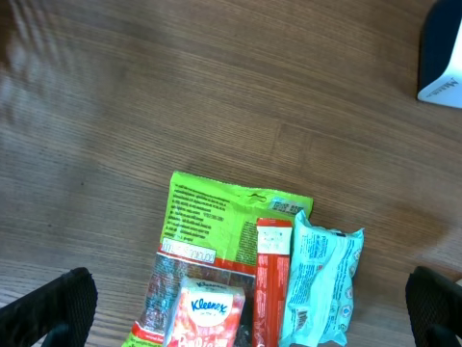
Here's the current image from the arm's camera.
**Turning the photo upside down by spinning it 180 degrees, on which side would the pale teal plastic packet at [325, 252] appear, right or left?**
left

**If the pale teal plastic packet at [325, 252] stays put and the green packet at [215, 208] is nudged so they touch, which way is the green packet at [215, 208] nudged, left or right, as the camera sees it?**
right

